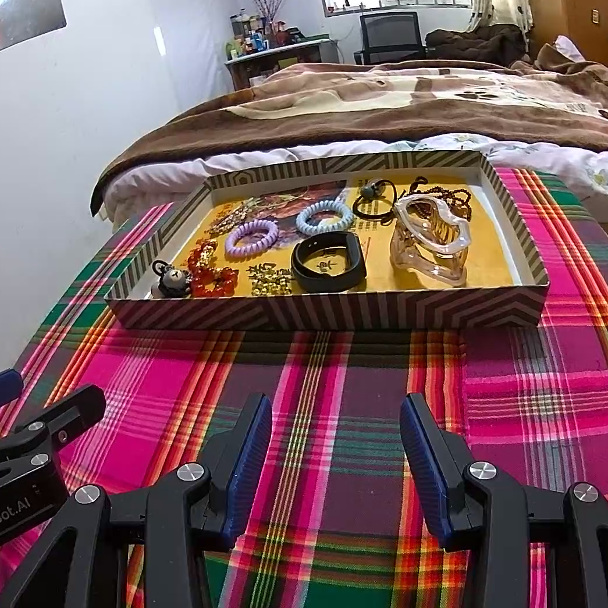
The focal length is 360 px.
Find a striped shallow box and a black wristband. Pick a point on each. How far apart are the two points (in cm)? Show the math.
Striped shallow box: at (515, 304), depth ≈ 19.3 cm
Black wristband: at (311, 281), depth ≈ 24.8 cm
Gap in the image plane ≈ 12.4 cm
Depth gap = 24.8 − 19.3 = 5.5 cm
Straight-line distance = √(gap in the image plane² + depth gap²) = √(12.4² + 5.5²) = 13.6 cm
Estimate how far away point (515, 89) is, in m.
0.97
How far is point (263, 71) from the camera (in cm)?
222.8
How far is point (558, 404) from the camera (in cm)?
16.5
